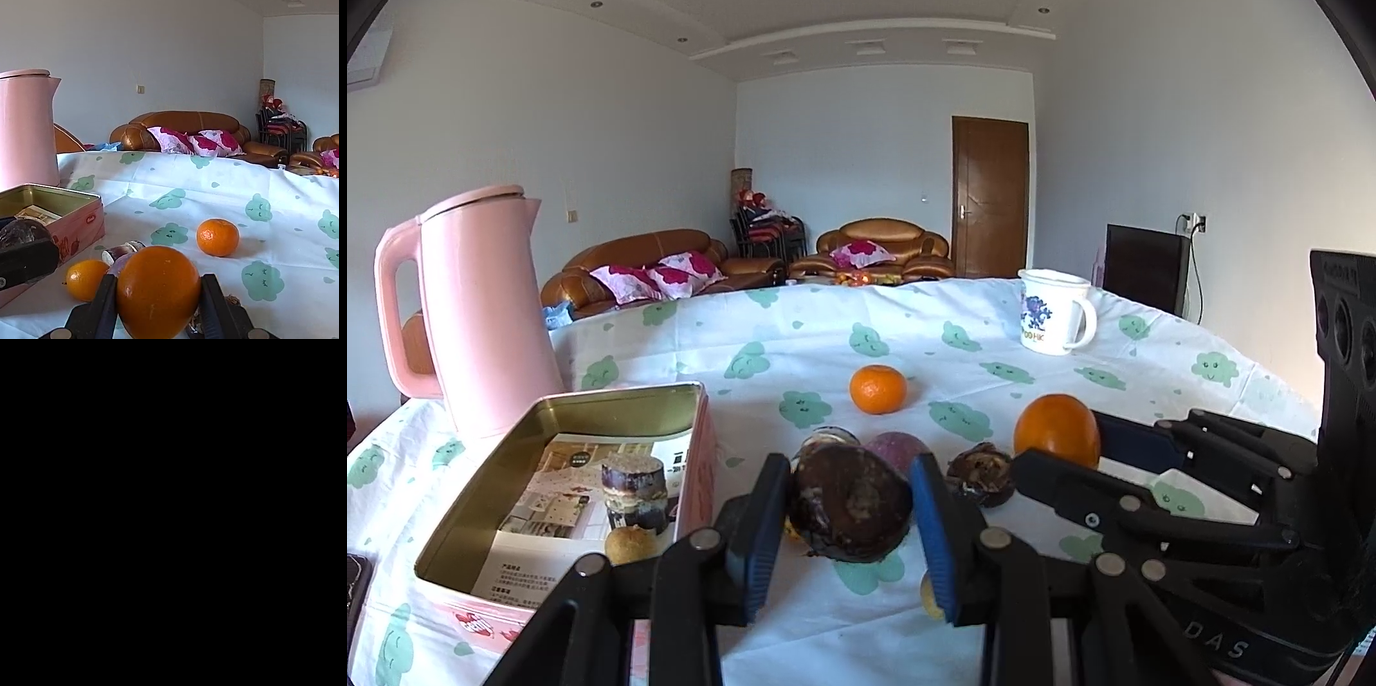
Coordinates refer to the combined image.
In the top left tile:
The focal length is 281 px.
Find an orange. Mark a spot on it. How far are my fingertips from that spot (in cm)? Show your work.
Where the fingertips would meet: pixel (159, 286), depth ≈ 12.9 cm
Orange: pixel (158, 292), depth ≈ 10.1 cm
Ahead = object depth - fingertip depth = 10.1 - 12.9 = -2.8 cm
Right of the fingertips ≈ -0.1 cm
Down from the fingertips ≈ -0.6 cm
Total distance = √(ahead² + right² + down²) = √((-2.8)² + (-0.1)² + (-0.6)²) = 2.9 cm
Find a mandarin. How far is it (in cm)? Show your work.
Location: (217, 236)
Opposite edges: (196, 235), (240, 240)
Span in the image = √((240 - 196)² + (240 - 235)²) = 44 px
True span ≈ 4.8 cm
Distance = focal length × true span / span in the image = 281 × 4.8 / 44 = 30.7 cm
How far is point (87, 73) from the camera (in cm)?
251.4
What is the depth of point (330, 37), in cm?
308.8
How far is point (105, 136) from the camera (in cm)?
283.9
